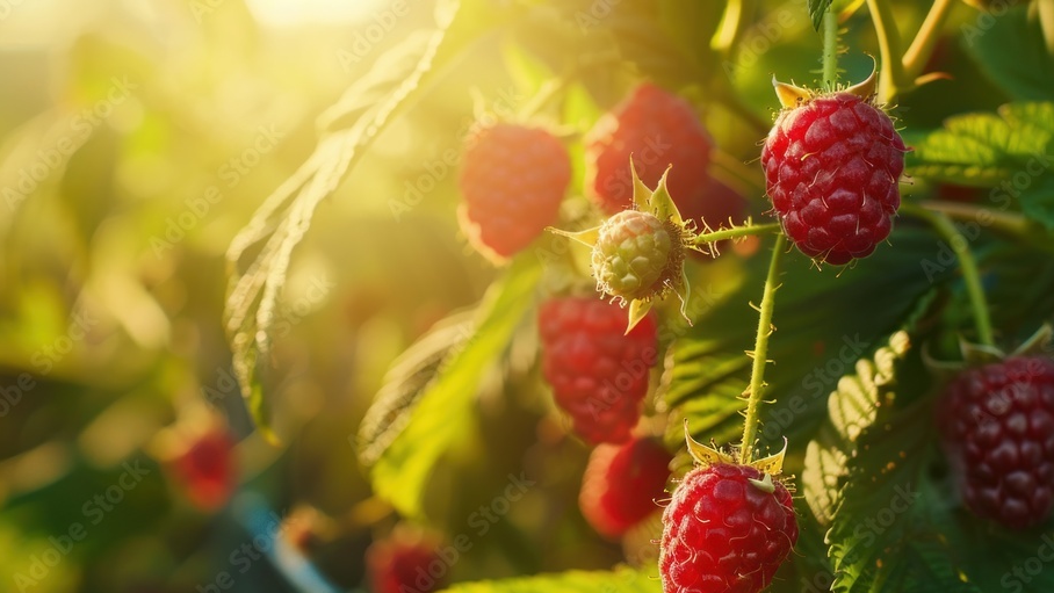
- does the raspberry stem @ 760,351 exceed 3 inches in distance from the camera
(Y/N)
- Y
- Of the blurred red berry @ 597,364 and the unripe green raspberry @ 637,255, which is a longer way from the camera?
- The blurred red berry, it's more distant.
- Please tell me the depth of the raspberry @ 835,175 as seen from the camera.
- I'd say 6.9 inches.
